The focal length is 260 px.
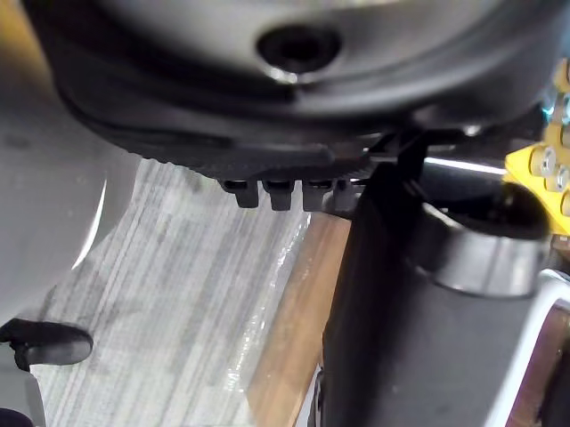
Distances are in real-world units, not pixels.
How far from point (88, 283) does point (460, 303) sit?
683 millimetres

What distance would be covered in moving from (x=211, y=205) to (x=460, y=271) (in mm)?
620

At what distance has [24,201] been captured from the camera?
0.342 feet

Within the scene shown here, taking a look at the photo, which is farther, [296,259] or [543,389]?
[296,259]

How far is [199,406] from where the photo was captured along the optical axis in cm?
73.3

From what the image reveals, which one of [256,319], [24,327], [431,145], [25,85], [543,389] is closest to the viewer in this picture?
[431,145]

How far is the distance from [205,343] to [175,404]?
17.6 centimetres

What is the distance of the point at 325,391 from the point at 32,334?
0.701 meters

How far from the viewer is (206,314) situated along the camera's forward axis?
67.6 cm

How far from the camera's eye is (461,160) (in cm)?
5.3

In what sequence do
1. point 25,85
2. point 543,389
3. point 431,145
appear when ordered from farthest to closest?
point 543,389 > point 25,85 > point 431,145

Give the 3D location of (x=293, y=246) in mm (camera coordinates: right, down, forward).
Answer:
(-10, 51, 737)

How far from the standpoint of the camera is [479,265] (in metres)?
0.045

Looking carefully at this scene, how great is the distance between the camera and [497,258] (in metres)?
0.044

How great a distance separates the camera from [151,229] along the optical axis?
1.889 feet

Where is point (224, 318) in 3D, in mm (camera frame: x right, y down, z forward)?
(-189, 237, 703)

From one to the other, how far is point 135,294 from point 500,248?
686 mm

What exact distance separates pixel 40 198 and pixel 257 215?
56.4cm

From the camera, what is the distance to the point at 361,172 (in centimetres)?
8.4

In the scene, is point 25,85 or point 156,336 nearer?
point 25,85

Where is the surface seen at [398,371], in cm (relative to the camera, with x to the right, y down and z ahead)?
(2.0, 2.9, 5.4)

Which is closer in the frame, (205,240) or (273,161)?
(273,161)

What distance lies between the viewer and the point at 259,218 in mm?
679
